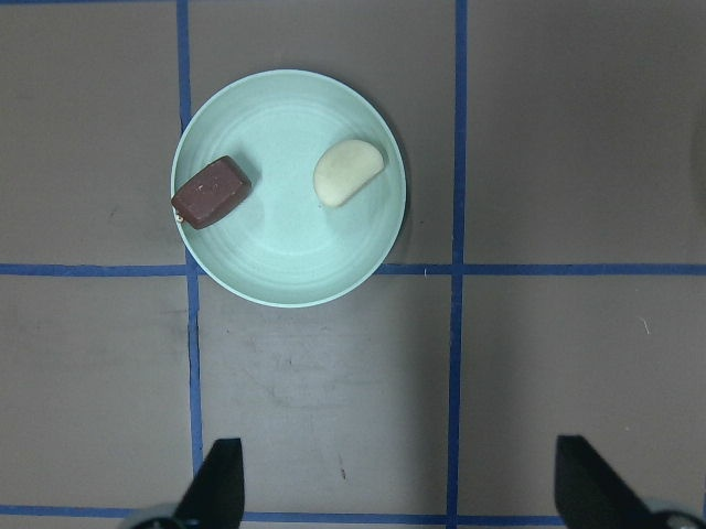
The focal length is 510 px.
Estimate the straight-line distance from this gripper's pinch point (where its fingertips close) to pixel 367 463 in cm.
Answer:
34.6

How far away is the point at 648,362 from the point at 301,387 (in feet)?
1.04

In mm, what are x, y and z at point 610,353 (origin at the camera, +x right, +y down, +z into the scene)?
(230, 82, 464)

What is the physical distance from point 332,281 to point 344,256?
2.5 centimetres

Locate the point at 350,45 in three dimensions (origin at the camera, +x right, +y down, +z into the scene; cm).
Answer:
(-0.7, -18.8, 44.0)

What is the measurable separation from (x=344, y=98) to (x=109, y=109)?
21.1 centimetres

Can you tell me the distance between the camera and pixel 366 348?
0.47m

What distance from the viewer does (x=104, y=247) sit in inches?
18.35

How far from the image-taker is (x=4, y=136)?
45.7cm

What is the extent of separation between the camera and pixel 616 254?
0.45 metres

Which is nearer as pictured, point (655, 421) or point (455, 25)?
point (455, 25)

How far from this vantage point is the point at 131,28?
0.44 m

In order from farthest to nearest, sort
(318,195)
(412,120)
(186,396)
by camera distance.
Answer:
(186,396) → (412,120) → (318,195)

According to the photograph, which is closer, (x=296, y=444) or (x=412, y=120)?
(x=412, y=120)

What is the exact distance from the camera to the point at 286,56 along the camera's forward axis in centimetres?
44.3

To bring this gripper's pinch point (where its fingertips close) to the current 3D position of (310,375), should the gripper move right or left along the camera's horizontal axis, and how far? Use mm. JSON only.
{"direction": "left", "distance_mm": 56}

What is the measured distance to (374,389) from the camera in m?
0.47

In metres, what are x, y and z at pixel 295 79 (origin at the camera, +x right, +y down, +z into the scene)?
(-0.052, -0.153, 0.423)

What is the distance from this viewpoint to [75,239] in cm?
46.6

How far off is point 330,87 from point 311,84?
0.053 ft

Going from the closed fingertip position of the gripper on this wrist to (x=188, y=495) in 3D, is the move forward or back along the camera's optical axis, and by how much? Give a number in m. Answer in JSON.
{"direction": "back", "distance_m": 0.044}

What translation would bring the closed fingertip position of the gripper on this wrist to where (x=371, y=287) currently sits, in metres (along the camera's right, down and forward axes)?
(0.000, -0.037, 0.303)

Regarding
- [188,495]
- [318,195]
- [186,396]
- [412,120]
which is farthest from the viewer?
[186,396]

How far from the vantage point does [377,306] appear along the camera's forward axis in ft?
1.53

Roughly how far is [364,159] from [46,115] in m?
0.29

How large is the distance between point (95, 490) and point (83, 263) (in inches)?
8.73

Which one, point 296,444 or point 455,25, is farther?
point 296,444
